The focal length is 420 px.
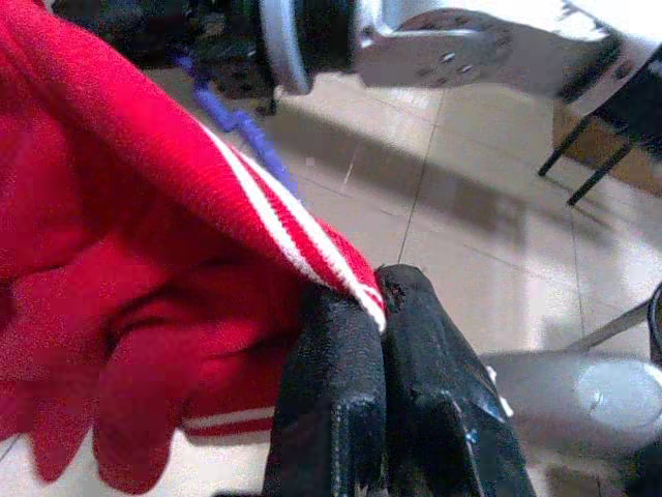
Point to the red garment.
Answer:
(125,269)

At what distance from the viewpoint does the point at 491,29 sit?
0.542ft

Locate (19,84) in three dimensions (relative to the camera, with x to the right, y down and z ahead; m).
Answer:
(-0.069, -0.036, 0.092)

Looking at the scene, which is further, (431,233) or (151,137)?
(431,233)

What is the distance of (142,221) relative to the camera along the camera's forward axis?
105mm

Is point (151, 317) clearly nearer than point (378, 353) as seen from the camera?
No

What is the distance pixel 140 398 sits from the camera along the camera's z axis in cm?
10.0

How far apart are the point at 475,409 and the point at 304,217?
4.1 cm

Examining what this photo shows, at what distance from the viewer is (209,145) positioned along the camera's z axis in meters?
0.075

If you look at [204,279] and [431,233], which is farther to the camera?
[431,233]

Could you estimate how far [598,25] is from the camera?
0.170 m

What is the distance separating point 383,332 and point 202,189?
0.040 m

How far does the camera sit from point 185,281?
0.106m

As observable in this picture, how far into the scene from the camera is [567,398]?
0.291 meters

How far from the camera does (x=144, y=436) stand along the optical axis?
10.6cm

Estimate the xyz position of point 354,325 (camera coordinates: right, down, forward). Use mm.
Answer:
(3, 13, 69)

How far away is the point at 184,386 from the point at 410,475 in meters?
0.062
